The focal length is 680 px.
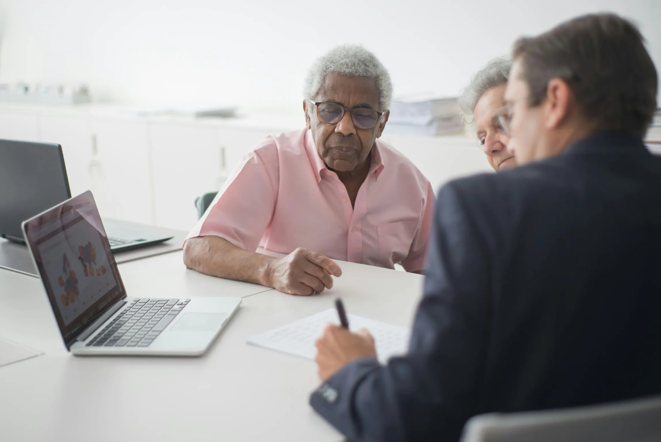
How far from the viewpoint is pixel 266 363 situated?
1.24m

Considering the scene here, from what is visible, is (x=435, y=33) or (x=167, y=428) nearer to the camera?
(x=167, y=428)

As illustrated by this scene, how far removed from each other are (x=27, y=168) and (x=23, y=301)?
569 mm

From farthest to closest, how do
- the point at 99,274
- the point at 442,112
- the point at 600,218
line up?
the point at 442,112 → the point at 99,274 → the point at 600,218

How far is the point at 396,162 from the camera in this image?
2225 millimetres

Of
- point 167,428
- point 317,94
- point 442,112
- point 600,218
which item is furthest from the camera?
point 442,112

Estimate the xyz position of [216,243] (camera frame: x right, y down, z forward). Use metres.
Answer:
(-0.31, 0.06, 1.84)

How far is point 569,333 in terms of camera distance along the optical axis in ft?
2.54

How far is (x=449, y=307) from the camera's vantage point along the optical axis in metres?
0.78

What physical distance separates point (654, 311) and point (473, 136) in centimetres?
212

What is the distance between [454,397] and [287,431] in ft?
1.03

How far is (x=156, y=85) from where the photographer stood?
4.67m

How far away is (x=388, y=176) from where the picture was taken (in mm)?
2190

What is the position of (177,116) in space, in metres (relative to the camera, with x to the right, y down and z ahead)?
(-0.90, -0.62, 3.98)

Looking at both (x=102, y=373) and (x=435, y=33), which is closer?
(x=102, y=373)

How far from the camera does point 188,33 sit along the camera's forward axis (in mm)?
4411

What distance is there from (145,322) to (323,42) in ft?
8.74

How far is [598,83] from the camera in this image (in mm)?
859

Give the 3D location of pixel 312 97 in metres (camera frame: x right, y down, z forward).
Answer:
(-0.06, -0.38, 2.09)

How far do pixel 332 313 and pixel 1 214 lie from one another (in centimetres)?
128

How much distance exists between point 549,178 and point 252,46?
140 inches

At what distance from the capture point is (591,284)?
30.3 inches

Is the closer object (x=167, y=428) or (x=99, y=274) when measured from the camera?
(x=167, y=428)
